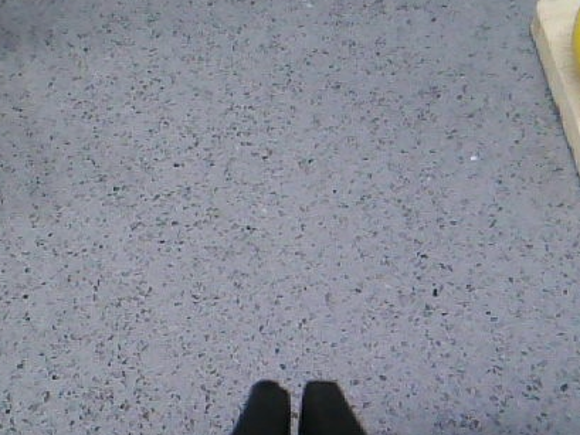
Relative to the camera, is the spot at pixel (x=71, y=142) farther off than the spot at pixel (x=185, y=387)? Yes
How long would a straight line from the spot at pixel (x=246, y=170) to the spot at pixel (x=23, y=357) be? ~132 millimeters
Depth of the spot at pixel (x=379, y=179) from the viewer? Roughly 332 millimeters.
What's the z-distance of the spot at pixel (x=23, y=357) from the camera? Roughly 307 millimeters.
